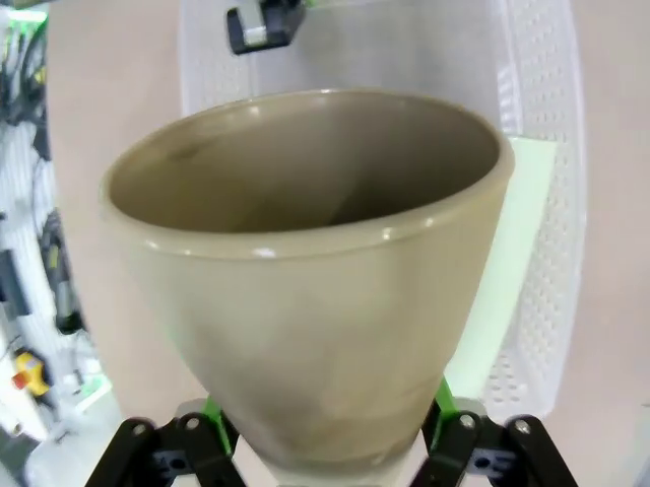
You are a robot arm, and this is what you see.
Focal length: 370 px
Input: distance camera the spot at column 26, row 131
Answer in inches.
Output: Around 18.9in.
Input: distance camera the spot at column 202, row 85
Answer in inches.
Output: Around 9.9in.
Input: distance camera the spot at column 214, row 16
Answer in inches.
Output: Around 9.1in.
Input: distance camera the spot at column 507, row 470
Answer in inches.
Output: Around 3.2in.
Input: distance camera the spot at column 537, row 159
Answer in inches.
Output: Around 5.7in.
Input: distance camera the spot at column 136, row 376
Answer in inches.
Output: Around 14.4in.
